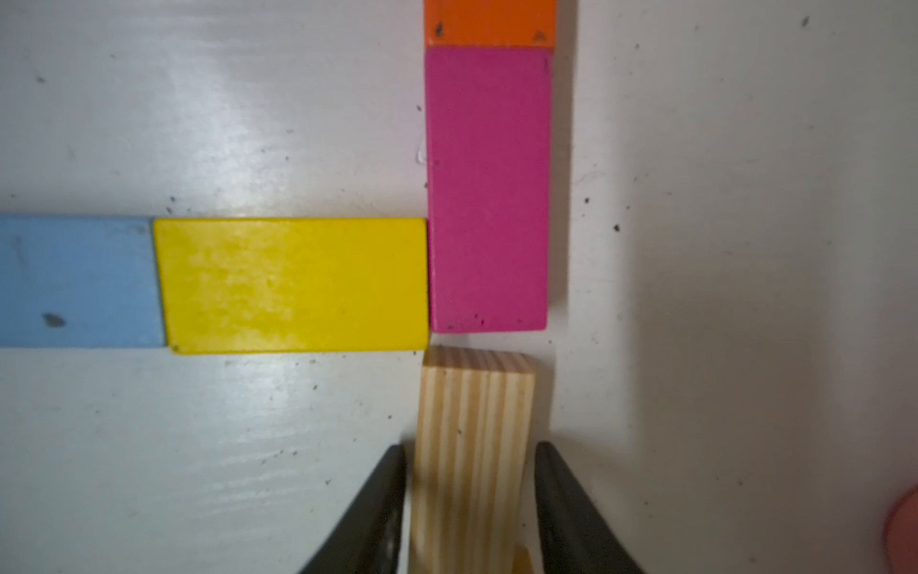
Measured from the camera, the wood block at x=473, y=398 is 86 mm away.
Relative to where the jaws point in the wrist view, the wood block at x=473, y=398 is 23 mm up.
